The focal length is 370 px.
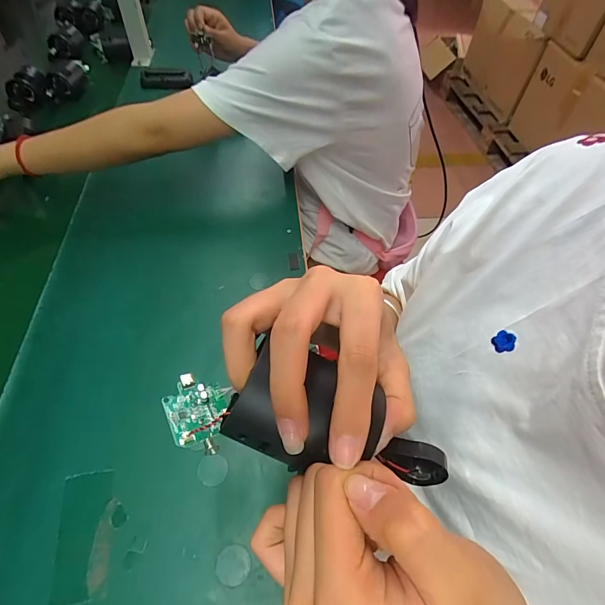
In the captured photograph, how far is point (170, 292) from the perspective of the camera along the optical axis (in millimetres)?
511

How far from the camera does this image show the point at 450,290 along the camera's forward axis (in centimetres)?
27.5

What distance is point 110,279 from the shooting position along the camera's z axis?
515 millimetres

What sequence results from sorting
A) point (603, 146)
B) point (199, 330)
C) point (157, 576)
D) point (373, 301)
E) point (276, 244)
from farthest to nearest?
1. point (276, 244)
2. point (199, 330)
3. point (157, 576)
4. point (603, 146)
5. point (373, 301)

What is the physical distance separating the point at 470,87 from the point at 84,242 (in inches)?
105.55

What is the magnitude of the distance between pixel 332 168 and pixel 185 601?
60.9 centimetres

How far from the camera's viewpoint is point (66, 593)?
0.310 m

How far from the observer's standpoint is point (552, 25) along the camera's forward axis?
5.632ft

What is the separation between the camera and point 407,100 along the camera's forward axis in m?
0.600

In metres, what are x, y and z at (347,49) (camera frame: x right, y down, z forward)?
(0.061, -0.346, 0.511)

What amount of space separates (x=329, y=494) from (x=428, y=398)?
15.1 cm

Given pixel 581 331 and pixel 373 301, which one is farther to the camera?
pixel 581 331

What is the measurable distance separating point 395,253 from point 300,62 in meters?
0.463

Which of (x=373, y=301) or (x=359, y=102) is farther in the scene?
(x=359, y=102)

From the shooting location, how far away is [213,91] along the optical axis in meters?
0.508

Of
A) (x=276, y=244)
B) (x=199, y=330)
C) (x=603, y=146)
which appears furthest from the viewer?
(x=276, y=244)

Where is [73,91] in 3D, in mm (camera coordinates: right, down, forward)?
(-511, -471, 833)

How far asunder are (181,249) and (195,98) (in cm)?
21.4

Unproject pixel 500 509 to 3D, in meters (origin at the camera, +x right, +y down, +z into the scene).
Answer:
(0.112, 0.117, 0.210)

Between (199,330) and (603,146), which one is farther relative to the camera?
(199,330)

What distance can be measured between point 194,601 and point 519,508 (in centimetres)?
27.2

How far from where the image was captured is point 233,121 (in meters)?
0.528

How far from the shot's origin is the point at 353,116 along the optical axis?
22.90 inches
